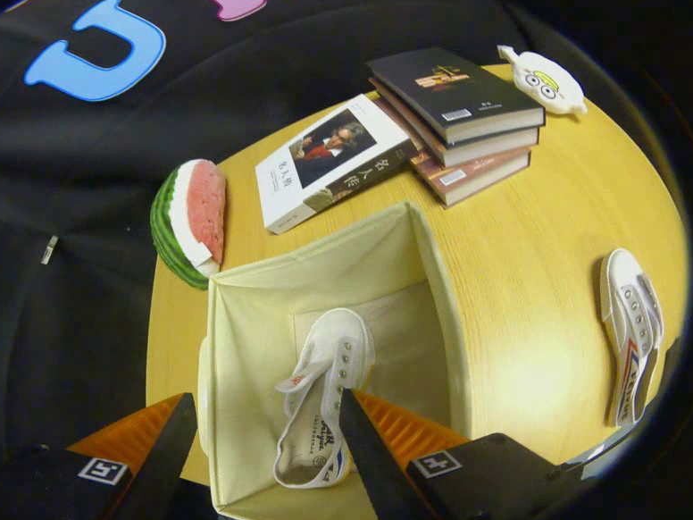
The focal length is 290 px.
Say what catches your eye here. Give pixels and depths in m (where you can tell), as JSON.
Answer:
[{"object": "plush watermelon slice", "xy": [190, 221], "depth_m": 0.460}, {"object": "small white cartoon-face pouch", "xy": [543, 81]}, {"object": "cover", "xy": [331, 164], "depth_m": 0.409}, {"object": "round light-wood tabletop", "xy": [519, 245], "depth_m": 0.327}, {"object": "open cream fabric storage box", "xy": [260, 343], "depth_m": 0.303}]

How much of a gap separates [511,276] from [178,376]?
0.598 metres

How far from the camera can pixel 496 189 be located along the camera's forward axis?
1.208 feet

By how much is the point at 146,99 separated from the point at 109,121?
0.408 ft

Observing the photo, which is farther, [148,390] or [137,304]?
[137,304]

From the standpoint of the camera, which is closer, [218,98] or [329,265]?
[329,265]

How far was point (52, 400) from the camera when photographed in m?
0.433

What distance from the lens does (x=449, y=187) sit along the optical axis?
1.147 feet

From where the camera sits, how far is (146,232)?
2.791 ft

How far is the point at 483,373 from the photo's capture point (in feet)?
0.913

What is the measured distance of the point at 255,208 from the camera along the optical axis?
0.533 meters

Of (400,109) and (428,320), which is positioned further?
(400,109)

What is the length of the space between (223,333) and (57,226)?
981 millimetres

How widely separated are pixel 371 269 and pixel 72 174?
2.945ft

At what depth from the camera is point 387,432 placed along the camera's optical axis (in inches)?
3.89

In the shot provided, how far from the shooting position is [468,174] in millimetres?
344

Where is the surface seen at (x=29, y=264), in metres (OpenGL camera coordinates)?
(-0.997, 0.017, -0.527)

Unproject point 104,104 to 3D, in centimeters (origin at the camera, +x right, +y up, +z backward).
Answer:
(-54.5, 47.7, -44.0)
